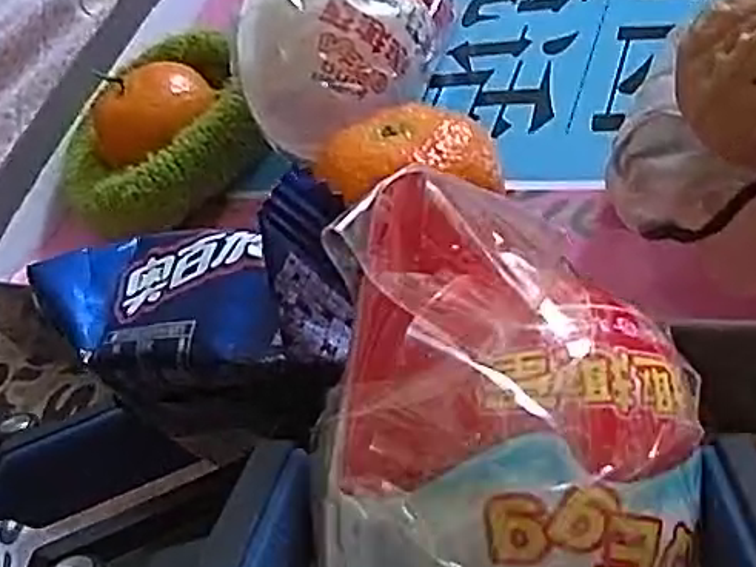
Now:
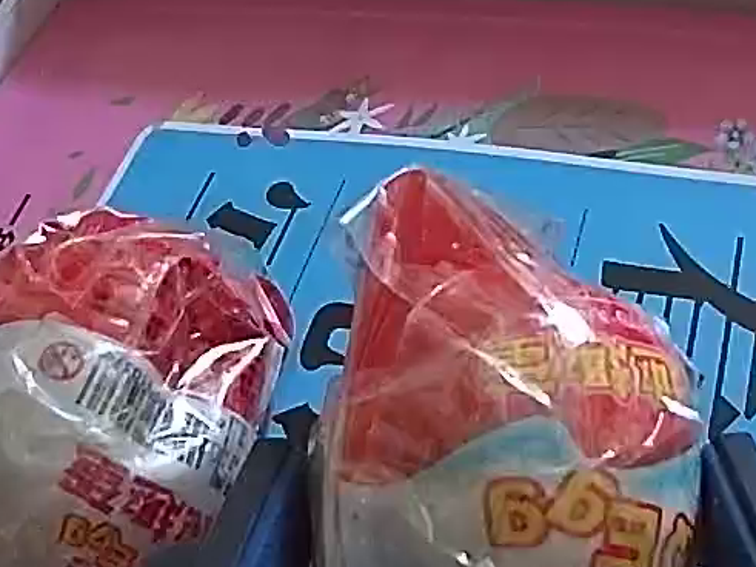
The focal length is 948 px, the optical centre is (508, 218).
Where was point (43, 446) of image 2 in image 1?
[308, 5]
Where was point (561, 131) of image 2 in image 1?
out of view
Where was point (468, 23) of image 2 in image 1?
out of view
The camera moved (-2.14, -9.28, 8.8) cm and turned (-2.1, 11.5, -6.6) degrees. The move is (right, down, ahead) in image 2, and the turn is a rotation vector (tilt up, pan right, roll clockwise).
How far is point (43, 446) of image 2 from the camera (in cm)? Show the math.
Match in image 1: (308, 5)
Lens distortion: too large to triangulate
Depth ≈ 10.8 cm
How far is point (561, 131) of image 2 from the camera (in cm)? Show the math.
Match in image 1: out of view, so can't triangulate
Depth ≈ 19.2 cm
